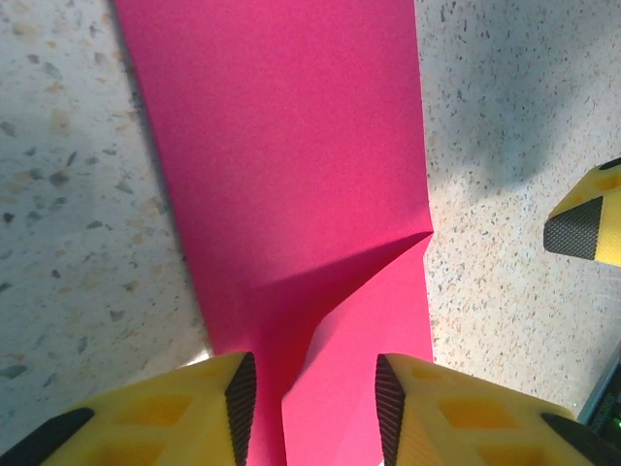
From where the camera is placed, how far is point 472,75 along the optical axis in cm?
16.4

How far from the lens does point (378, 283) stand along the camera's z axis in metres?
0.141

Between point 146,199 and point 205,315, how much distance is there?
1.34 inches

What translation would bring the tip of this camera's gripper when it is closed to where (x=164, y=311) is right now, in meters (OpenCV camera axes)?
(-0.038, -0.014, 0.002)

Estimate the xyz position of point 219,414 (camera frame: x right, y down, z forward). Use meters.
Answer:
(-0.015, 0.030, 0.063)

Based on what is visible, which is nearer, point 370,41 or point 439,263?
point 370,41

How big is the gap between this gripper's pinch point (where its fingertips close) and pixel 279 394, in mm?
31

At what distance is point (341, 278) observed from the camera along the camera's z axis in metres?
0.129

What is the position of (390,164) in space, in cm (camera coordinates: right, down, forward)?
(2.9, -2.5, 13.8)

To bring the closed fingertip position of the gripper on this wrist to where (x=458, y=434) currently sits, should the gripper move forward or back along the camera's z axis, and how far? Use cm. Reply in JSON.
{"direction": "back", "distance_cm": 3.6}

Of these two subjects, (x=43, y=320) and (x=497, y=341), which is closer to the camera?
(x=43, y=320)

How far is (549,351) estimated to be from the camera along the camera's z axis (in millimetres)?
257

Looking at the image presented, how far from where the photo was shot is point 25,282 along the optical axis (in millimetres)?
77

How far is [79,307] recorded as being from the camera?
0.273ft

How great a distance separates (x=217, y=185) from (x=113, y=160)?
0.025 metres

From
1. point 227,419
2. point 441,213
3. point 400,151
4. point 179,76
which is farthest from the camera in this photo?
point 441,213

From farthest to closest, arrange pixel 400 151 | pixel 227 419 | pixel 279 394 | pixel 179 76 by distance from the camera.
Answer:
pixel 400 151 > pixel 279 394 > pixel 179 76 > pixel 227 419

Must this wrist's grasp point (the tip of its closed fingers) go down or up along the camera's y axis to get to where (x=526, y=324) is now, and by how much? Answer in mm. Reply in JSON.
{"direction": "down", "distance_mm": 22}

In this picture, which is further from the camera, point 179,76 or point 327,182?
point 327,182

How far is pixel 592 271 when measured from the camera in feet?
0.958

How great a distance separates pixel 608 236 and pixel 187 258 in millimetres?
159

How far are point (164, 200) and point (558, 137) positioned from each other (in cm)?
23.4

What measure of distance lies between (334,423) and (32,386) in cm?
9.3

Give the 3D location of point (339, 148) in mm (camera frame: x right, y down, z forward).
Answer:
(9, -27, 122)

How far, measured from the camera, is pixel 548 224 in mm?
153

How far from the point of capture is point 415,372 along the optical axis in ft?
0.253

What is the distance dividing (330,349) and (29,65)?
11.0 centimetres
